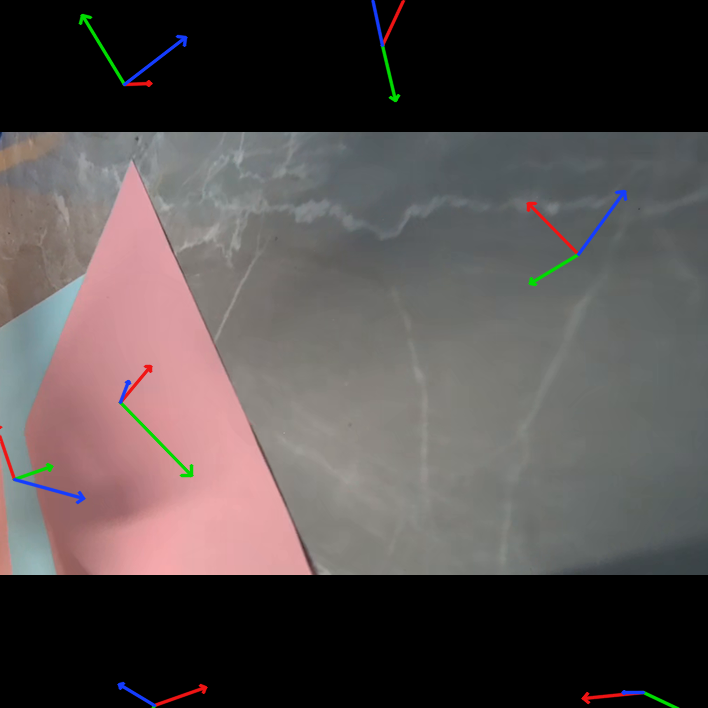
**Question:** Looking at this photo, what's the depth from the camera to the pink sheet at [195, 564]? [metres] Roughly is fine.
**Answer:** About 0.16 meters

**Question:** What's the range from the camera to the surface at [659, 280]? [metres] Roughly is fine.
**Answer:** About 0.09 meters

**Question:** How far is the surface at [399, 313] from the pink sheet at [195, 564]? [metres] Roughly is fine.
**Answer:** About 0.12 meters

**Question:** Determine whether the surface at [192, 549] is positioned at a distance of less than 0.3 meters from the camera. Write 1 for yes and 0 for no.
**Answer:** 1

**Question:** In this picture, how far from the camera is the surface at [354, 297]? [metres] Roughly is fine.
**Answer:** About 0.12 meters

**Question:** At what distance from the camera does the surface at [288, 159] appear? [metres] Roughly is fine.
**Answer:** About 0.13 meters

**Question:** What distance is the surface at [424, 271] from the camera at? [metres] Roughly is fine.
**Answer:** About 0.11 meters

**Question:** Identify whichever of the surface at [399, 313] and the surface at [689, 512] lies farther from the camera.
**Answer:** The surface at [399, 313]

